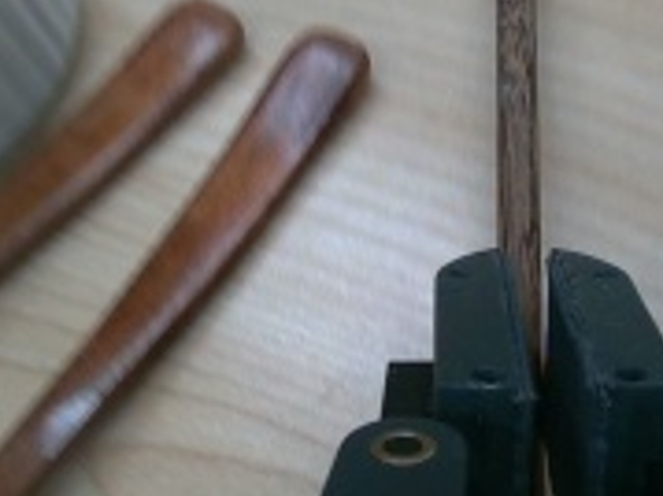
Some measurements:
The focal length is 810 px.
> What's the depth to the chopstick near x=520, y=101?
4.2 inches or so.
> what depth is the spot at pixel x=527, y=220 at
About 4.0 inches from the camera.
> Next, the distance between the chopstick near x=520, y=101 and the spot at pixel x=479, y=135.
1.3 inches
